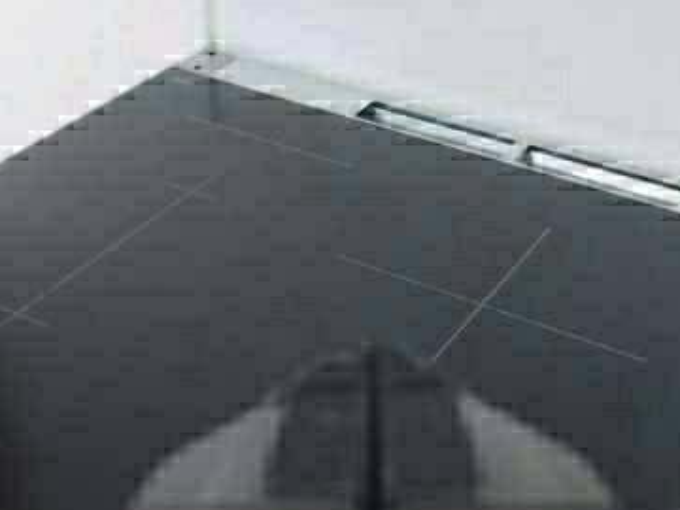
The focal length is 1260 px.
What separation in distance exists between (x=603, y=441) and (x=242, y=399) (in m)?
0.201

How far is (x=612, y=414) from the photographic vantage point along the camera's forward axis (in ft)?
2.300

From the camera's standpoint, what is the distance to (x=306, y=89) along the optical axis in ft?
3.401

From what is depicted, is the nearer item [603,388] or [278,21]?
[603,388]

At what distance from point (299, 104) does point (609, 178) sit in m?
0.252

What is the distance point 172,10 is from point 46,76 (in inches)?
5.29

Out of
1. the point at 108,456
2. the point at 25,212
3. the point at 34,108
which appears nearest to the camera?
the point at 108,456

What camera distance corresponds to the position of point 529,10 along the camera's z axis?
94.2 centimetres

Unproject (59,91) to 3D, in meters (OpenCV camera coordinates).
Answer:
(-0.245, -0.142, 1.125)

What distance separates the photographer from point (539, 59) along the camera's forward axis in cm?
95.7

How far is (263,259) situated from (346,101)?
9.57 inches

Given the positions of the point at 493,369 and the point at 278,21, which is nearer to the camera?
the point at 493,369

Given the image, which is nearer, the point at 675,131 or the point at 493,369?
the point at 493,369

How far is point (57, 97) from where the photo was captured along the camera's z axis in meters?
1.122

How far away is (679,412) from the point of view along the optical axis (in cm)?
70.4

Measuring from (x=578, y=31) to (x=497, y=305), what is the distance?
10.00 inches

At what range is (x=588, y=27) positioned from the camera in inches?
36.50

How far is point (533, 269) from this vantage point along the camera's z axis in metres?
0.825

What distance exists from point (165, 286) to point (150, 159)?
167 mm

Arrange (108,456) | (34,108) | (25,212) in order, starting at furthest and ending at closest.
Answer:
1. (34,108)
2. (25,212)
3. (108,456)

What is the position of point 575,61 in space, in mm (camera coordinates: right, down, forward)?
(175, -144, 944)

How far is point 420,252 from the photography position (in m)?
0.838

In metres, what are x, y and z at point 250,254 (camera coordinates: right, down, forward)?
(-0.058, 0.000, 0.828)
